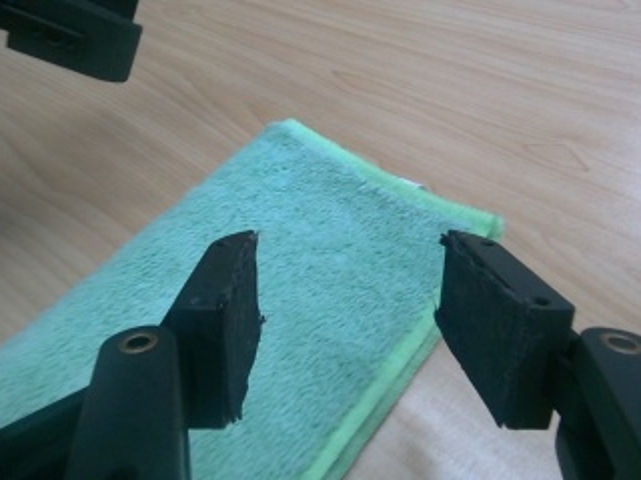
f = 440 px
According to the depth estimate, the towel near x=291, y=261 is 180 mm from the camera.
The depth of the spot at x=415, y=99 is 254 mm.
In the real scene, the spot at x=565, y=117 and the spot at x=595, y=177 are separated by 46 mm, point to point.
